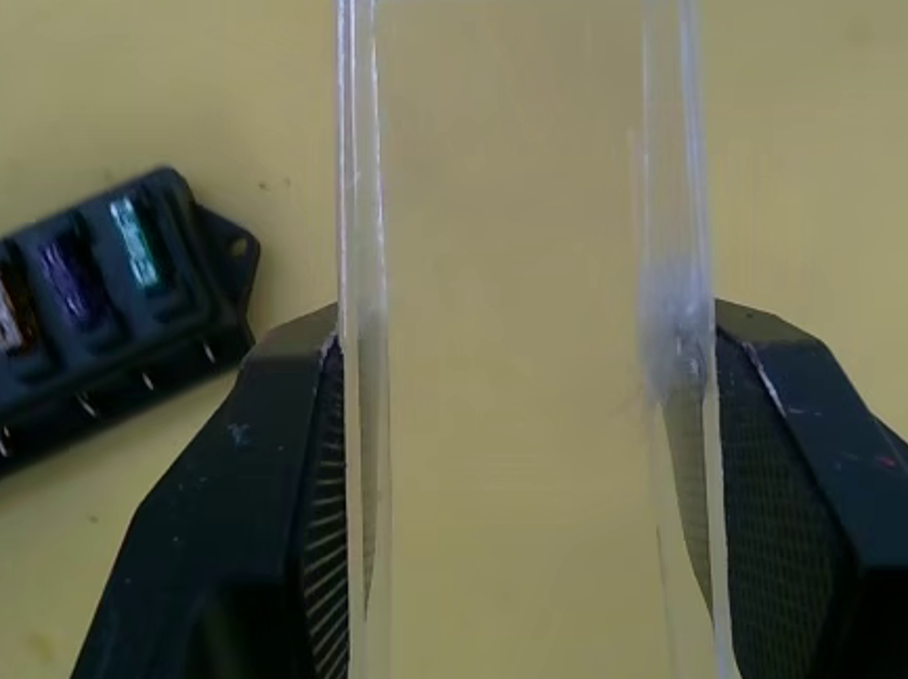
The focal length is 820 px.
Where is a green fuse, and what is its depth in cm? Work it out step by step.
Position in the image: (147, 260)
Endpoints: (124, 197), (156, 288)
Size in pixels = √((156 − 124)² + (288 − 197)²) = 96 px
Real size ≈ 2.1 cm
Distance from the camera = focal length × real size / size in pixels = 820 × 2.1 / 96 = 17.9 cm
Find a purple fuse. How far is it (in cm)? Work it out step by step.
Position in the image: (68, 267)
Endpoints: (54, 239), (95, 326)
Size in pixels = √((95 − 54)² + (326 − 239)²) = 96 px
Real size ≈ 2.1 cm
Distance from the camera = focal length × real size / size in pixels = 820 × 2.1 / 96 = 17.9 cm
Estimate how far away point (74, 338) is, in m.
0.168
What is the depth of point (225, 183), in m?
0.199
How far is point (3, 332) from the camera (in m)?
0.165
